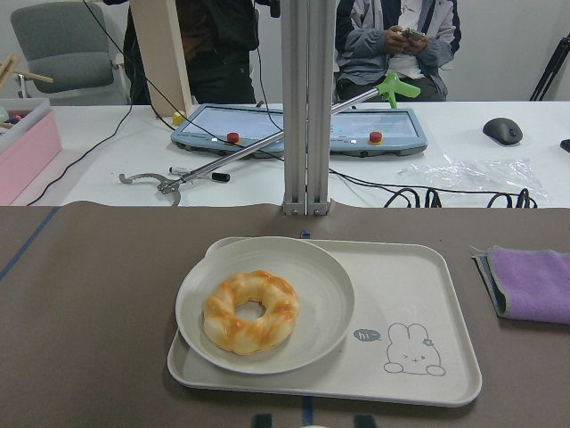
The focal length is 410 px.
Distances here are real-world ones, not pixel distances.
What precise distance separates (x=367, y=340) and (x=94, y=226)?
42.8 cm

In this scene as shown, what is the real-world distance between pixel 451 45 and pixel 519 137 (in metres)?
1.17

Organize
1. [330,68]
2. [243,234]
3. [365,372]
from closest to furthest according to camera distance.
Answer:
1. [365,372]
2. [330,68]
3. [243,234]

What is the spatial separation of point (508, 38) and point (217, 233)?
243.8 centimetres

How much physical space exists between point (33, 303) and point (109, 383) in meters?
0.17

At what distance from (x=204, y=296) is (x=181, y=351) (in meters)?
0.07

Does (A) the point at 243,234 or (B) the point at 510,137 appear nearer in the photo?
(A) the point at 243,234

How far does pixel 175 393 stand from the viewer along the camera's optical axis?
0.40 metres

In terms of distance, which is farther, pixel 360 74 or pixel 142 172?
pixel 360 74

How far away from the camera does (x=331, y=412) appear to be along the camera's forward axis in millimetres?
381

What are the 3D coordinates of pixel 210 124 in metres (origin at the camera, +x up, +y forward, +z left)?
(0.241, 1.085, 0.196)

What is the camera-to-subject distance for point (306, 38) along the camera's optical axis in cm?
47.3

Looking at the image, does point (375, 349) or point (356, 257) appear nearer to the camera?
point (375, 349)

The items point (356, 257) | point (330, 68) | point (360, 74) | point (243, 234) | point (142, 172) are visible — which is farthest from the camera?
point (360, 74)

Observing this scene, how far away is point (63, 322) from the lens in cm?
47.5

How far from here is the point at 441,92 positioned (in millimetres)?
1879

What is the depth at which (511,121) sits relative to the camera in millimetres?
1048

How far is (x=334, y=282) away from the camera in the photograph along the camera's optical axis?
49.4cm

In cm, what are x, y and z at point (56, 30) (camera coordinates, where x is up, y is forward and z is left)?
(97.6, 217.0, 120.4)

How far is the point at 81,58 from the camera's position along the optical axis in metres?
2.25

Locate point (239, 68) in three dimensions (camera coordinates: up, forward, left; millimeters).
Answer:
(516, 1444, 161)

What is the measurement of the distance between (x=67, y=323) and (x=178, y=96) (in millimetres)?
841

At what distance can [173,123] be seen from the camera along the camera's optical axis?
3.825 feet
